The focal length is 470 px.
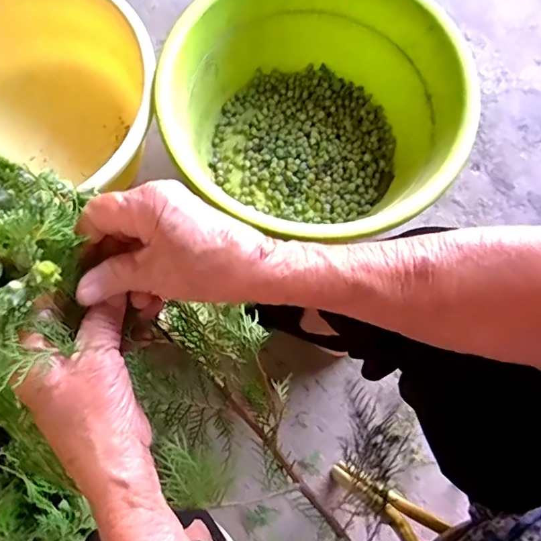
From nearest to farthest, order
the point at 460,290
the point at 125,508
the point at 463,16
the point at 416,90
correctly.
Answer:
the point at 125,508
the point at 460,290
the point at 416,90
the point at 463,16

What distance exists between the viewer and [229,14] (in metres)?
0.770

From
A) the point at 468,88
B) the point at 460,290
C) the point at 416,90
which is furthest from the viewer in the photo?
the point at 416,90

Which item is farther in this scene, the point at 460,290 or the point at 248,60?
the point at 248,60

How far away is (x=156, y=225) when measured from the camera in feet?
0.829

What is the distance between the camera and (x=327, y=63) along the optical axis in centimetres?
88.0

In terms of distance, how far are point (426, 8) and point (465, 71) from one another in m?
0.110

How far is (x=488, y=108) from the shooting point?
0.929 m

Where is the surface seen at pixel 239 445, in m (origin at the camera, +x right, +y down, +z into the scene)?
(-0.024, 0.129, 0.344)

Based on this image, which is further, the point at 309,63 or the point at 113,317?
the point at 309,63

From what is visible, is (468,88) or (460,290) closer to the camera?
(460,290)

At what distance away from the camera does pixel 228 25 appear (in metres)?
0.785

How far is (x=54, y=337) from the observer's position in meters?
0.258

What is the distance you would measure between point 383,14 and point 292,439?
676mm

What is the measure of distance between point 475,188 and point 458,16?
0.372 metres

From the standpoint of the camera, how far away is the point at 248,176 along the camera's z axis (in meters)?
0.840

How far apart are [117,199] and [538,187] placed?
0.850 meters

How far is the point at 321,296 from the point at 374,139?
0.655 metres

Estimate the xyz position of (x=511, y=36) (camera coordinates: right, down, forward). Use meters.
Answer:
(0.453, -0.446, 0.972)

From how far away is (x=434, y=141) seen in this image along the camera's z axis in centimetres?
76.1

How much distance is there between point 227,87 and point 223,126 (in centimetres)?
8.4

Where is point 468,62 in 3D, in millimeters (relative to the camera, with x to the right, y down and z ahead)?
(275, -293, 711)

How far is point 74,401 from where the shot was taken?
240 millimetres
